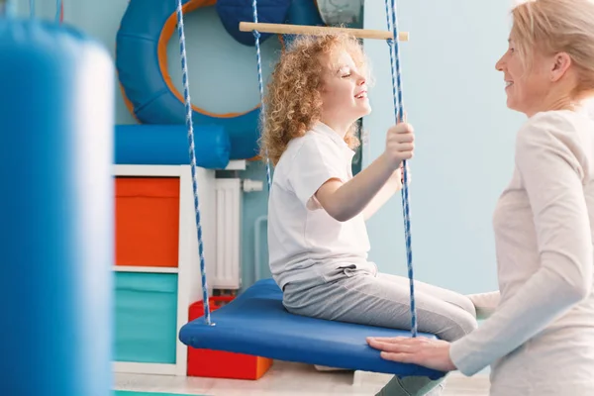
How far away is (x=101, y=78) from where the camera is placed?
77 cm

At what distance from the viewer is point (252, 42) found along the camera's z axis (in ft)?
9.93

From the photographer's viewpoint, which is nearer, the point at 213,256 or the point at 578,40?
the point at 578,40

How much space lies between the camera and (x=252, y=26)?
59.0 inches

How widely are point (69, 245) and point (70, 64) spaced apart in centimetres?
18

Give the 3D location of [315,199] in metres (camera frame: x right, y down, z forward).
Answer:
(0.03, 0.00, 1.37)

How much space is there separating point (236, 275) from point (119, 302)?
18.9 inches

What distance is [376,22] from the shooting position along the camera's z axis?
2.55 m

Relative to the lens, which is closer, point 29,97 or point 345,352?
point 29,97

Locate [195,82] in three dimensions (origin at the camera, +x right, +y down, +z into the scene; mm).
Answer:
(-448, -509, 3178)

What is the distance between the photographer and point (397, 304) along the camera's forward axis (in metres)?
1.32

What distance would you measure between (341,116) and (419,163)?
37.5 inches

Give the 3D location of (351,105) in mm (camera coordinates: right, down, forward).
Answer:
(123, -207, 1609)

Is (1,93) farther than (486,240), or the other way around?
(486,240)

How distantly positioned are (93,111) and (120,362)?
2172 millimetres

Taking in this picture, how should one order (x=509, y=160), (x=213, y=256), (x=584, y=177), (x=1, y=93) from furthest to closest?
(x=213, y=256) > (x=509, y=160) > (x=584, y=177) > (x=1, y=93)

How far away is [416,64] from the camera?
2.52 m

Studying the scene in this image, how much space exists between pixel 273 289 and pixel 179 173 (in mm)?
1126

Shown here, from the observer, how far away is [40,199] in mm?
706

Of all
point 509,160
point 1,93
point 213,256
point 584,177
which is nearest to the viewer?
point 1,93

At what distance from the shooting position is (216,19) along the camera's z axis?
3.16m

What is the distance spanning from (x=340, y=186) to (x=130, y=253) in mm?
1627

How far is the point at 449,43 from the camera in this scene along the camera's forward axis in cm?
252
